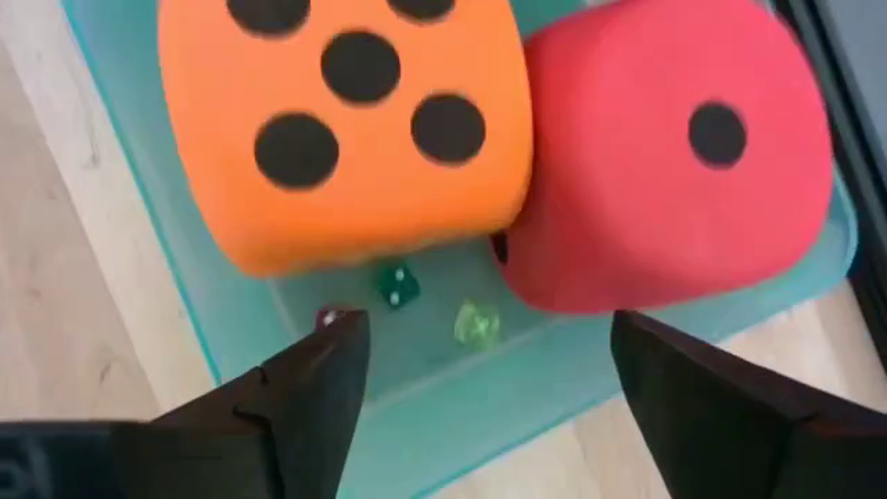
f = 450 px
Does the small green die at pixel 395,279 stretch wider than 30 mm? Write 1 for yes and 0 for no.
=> 0
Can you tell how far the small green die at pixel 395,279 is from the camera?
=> 171 mm or so.
